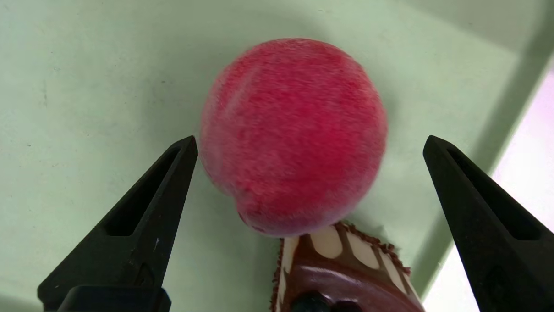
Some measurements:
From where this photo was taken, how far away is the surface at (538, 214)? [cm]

Seen from the camera, the surface at (538, 214) lies at a depth of 16.8 cm.

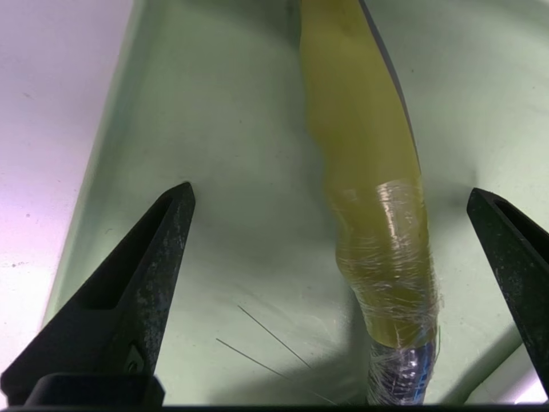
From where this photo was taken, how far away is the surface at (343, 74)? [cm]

Seen from the camera, the surface at (343, 74) lies at a depth of 9.9 cm.

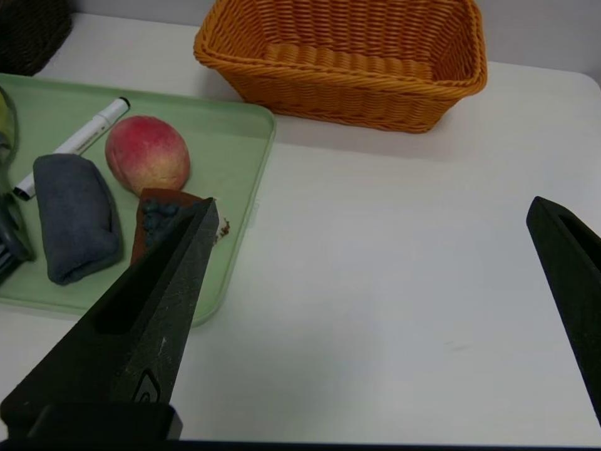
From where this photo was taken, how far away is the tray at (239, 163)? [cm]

Seen from the camera, the tray at (239, 163) lies at a depth of 42.7 cm.

